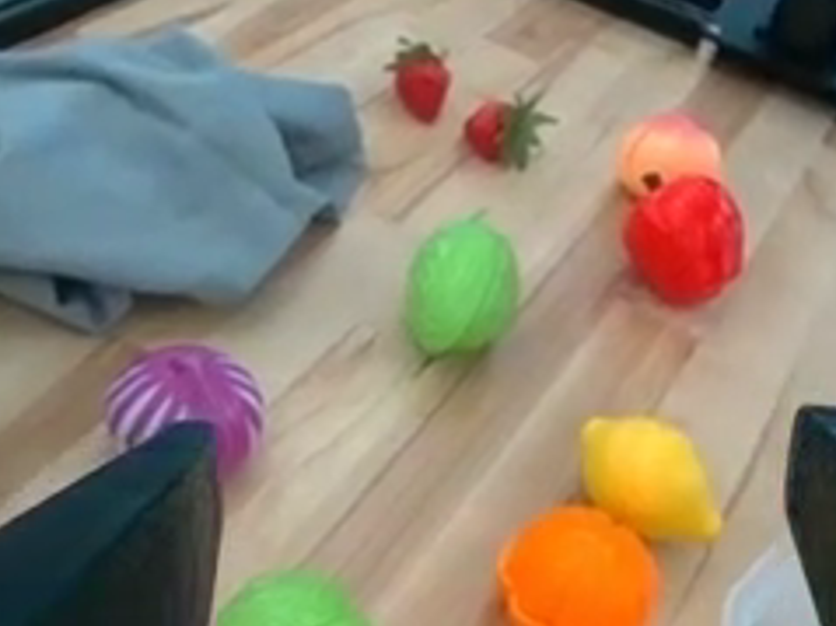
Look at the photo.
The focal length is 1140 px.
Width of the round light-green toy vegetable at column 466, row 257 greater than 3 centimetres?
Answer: yes
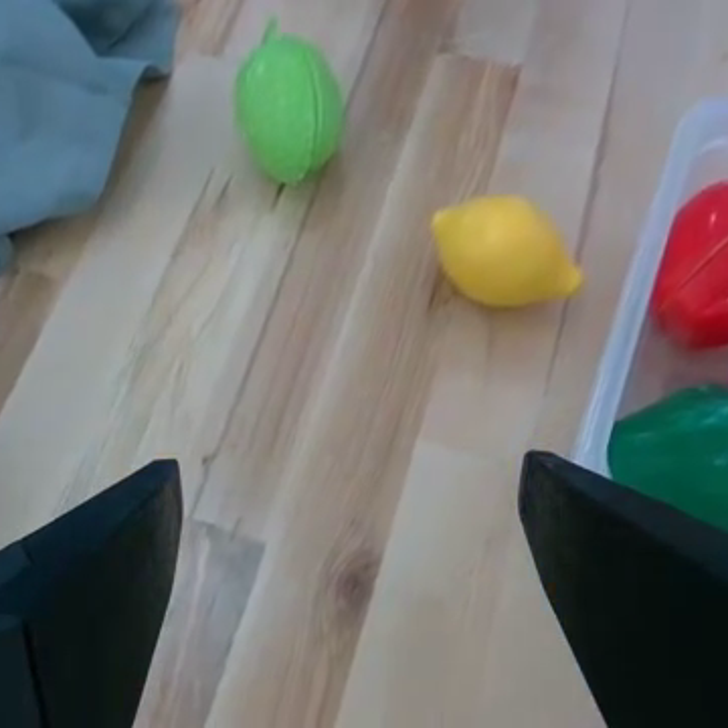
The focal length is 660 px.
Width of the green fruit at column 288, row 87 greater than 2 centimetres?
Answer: yes
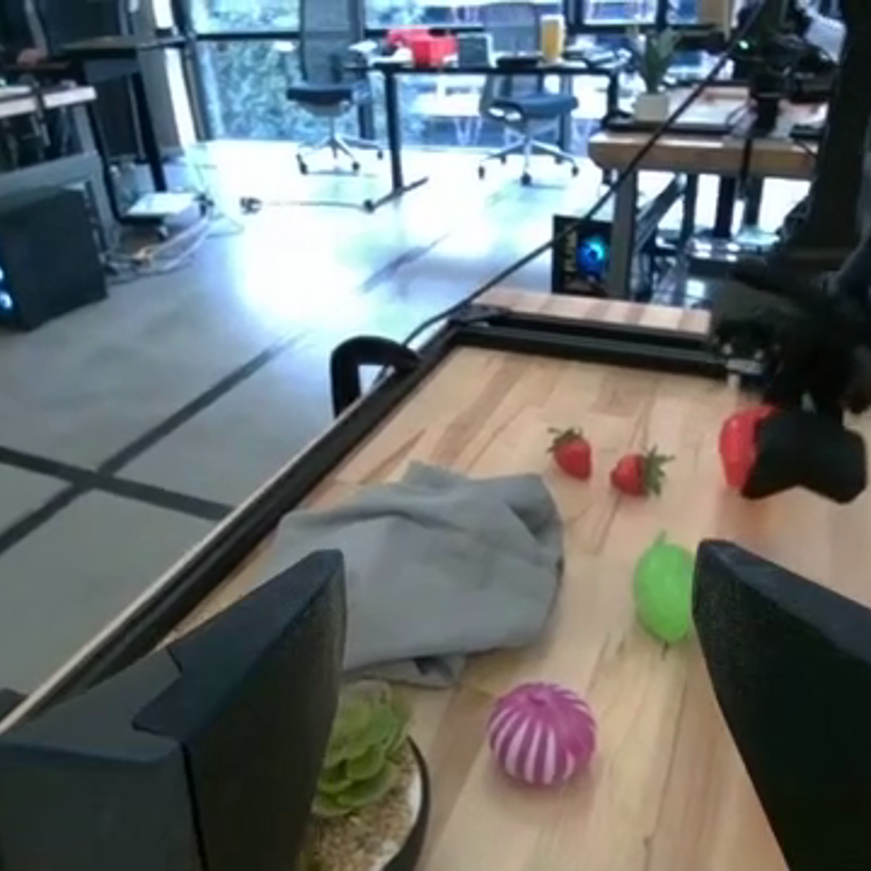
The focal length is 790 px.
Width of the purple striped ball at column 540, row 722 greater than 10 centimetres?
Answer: no
